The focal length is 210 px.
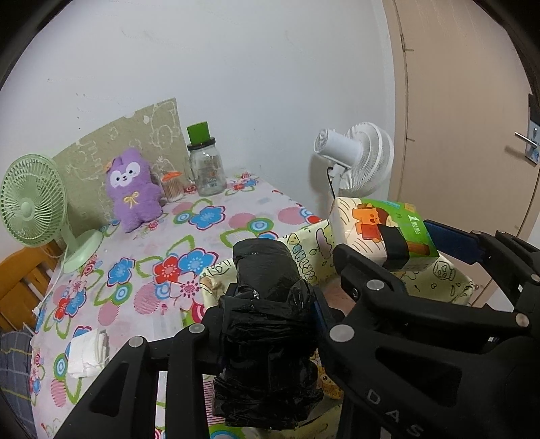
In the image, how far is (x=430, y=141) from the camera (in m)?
0.728

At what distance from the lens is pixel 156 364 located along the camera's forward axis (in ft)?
0.197

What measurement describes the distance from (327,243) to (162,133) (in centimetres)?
55.5

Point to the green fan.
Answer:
[34,203]

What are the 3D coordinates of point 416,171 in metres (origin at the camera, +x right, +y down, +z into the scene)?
(0.780, -0.352, 0.891)

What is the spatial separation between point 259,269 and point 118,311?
0.303 metres

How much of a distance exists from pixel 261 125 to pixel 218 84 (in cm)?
20.3

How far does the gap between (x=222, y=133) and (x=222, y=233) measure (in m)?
0.379

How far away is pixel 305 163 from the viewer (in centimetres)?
79.0

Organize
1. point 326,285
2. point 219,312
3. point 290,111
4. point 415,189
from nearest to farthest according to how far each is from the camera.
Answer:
point 219,312 < point 326,285 < point 290,111 < point 415,189

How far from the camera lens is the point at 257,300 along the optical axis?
0.086m

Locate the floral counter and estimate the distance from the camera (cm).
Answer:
(162, 250), 36.3 cm

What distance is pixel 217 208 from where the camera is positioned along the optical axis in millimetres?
459

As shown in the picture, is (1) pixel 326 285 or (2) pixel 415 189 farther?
(2) pixel 415 189

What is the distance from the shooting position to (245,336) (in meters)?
0.074

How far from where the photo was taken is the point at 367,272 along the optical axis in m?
0.085

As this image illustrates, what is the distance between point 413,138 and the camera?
0.813 meters

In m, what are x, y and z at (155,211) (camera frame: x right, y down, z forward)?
(-0.292, -0.062, 0.457)

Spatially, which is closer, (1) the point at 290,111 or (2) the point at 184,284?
(2) the point at 184,284
